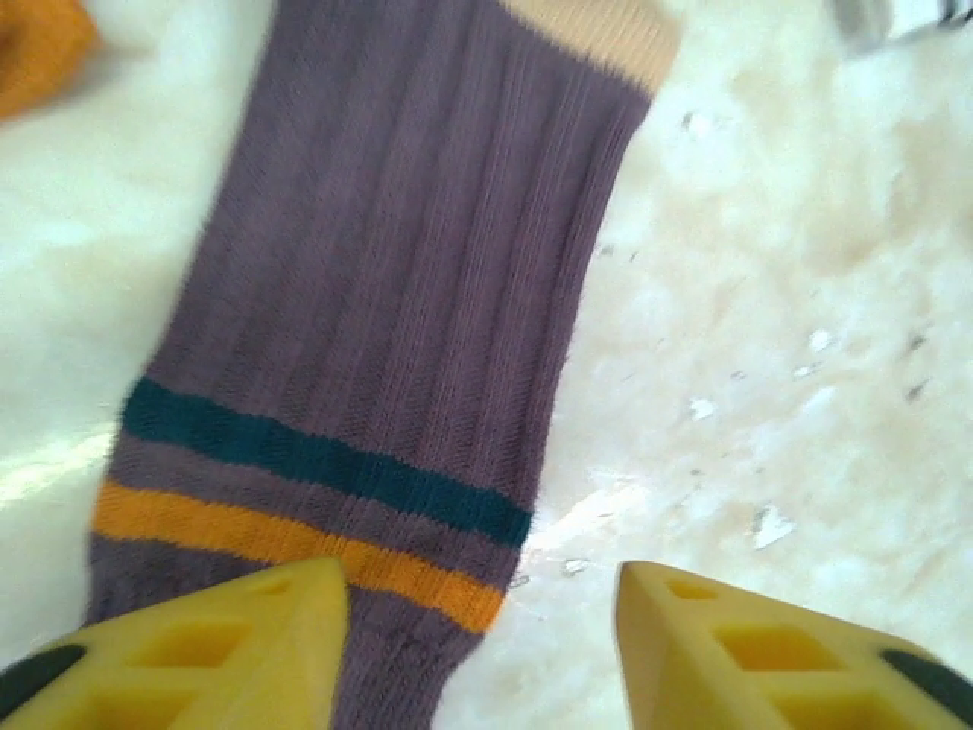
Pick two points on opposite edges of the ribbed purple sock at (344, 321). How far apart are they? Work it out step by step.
Actual size ≈ 8.4 cm
Opposite edges: (188, 274), (555, 385)
Size in pixels = sqrt((555 - 188)^2 + (385 - 274)^2) = 383 px
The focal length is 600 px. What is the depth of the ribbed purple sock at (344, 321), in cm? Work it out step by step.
Depth = focal length * actual size / size in pixels = 600 * 8.4 / 383 = 13.2 cm
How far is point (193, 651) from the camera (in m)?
0.072
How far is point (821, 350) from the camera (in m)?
0.179
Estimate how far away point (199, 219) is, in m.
0.124
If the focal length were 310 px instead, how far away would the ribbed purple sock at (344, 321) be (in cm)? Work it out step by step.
Depth = focal length * actual size / size in pixels = 310 * 8.4 / 383 = 6.8 cm
